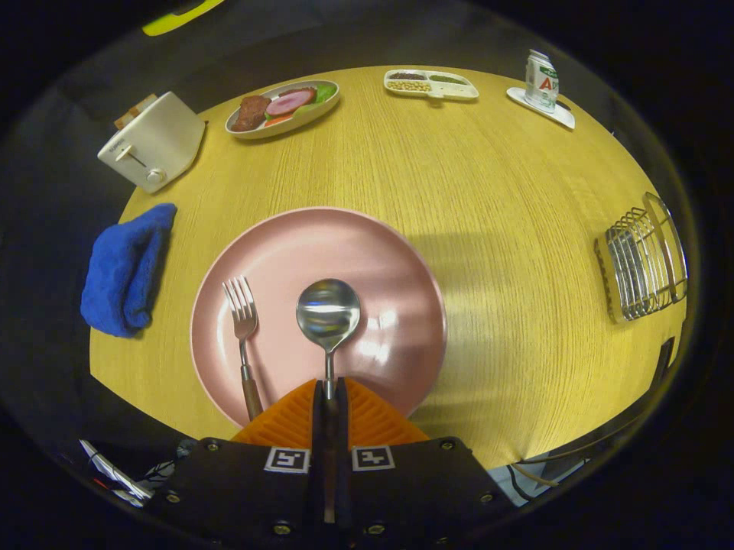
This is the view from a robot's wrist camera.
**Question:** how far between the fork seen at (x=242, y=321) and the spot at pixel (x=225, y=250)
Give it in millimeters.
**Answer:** ~67 millimetres

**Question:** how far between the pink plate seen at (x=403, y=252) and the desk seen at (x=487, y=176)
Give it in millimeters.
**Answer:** ~148 millimetres

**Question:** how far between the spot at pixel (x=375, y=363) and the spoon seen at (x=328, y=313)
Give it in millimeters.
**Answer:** ~52 millimetres

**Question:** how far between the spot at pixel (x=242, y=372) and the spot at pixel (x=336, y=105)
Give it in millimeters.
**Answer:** ~423 millimetres

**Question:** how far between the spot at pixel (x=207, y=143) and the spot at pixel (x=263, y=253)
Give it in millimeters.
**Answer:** ~345 millimetres

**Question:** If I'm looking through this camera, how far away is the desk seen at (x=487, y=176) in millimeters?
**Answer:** The depth is 217 millimetres.

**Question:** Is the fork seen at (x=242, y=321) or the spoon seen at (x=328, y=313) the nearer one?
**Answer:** The spoon is closest.

